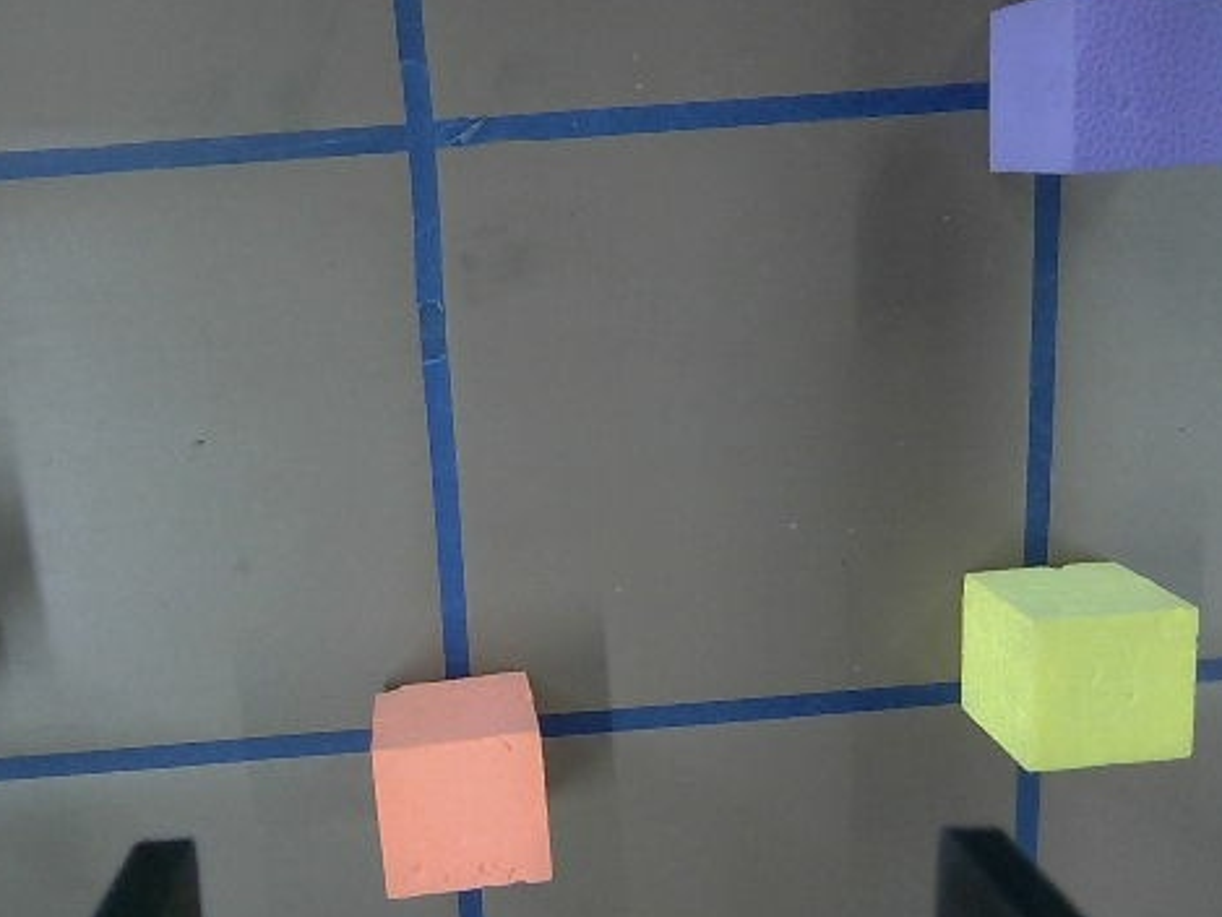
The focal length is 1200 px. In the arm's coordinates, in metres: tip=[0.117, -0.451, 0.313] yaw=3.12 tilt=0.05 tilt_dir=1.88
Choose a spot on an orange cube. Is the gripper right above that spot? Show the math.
Orange cube: pixel (457, 743)
Where the gripper would land: (492, 461)
Gap right in the image ≈ -0.015 m
Gap up in the image ≈ -0.093 m
Image right, in the arm's axes = (cos(yaw), sin(yaw)) = (cos(3.12), sin(3.12)) = (-1.000, 0.022)
Image up, in the arm's axes = (-sin(yaw), cos(yaw)) = (-0.022, -1.000)
Move = gap right × image right + gap up × image up = -0.015 × (-1.000, 0.022) + (-0.093) × (-0.022, -1.000) = (0.017, 0.093) m
Goal = tip + move = (0.117, -0.451) + (0.017, 0.093) = (0.134, -0.358) m
Distance to move = √(0.017² + 0.093²) = 0.095 m
Lined up (within 0.02 m)? 0.095 ≥ 0.02, so no
